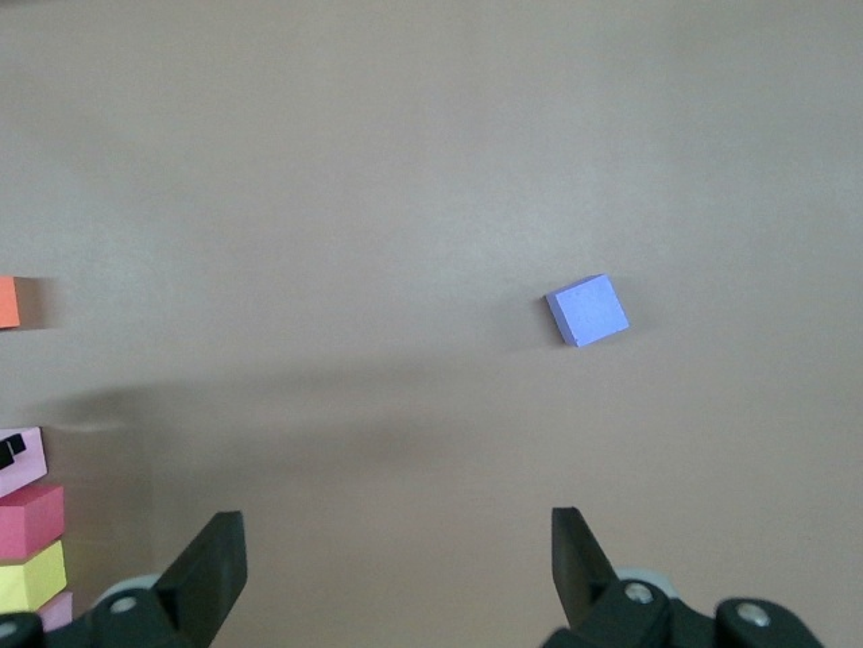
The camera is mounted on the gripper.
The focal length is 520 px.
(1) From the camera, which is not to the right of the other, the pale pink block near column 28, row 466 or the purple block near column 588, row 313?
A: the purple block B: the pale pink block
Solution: B
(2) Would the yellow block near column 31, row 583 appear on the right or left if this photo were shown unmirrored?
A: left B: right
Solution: A
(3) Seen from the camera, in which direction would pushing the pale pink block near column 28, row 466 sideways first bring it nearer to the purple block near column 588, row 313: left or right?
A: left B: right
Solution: B
